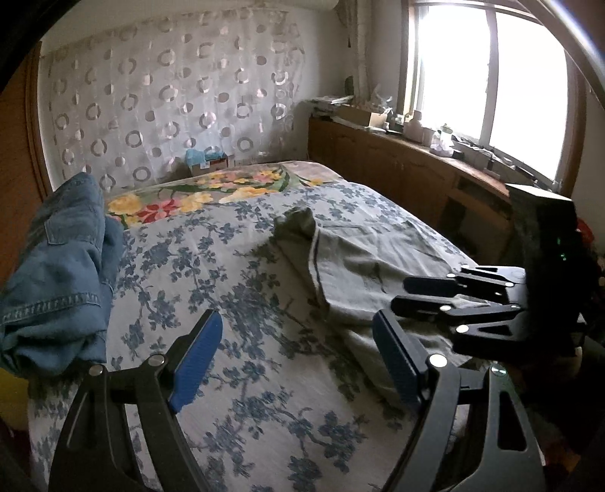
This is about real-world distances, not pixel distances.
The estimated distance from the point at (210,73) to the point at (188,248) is 73 inches.
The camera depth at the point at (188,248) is 12 inches.
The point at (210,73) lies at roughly 53 inches from the camera.
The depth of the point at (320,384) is 7 inches.
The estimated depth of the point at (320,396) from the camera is 7 inches.
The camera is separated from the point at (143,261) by 11 inches.
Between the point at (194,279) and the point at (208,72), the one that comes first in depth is the point at (194,279).
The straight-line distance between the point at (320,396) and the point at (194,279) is 8 inches.
